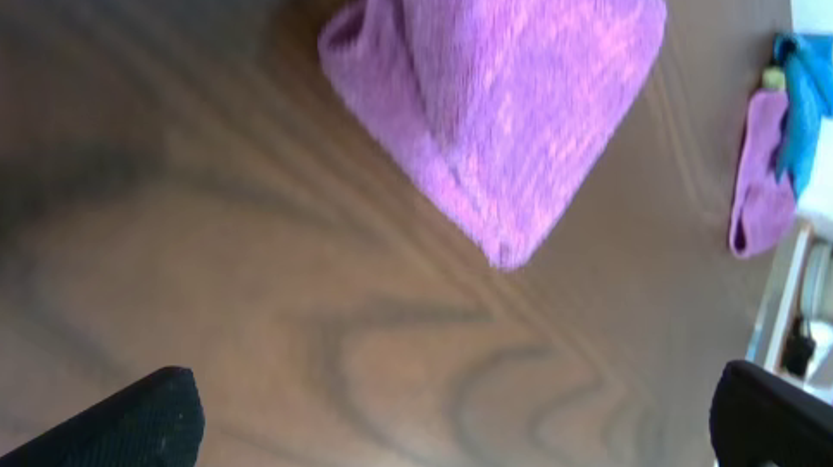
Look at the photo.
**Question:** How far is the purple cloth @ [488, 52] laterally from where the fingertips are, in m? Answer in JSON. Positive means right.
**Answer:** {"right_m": 0.013}

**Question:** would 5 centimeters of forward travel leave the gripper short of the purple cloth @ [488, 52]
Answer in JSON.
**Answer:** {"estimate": true}

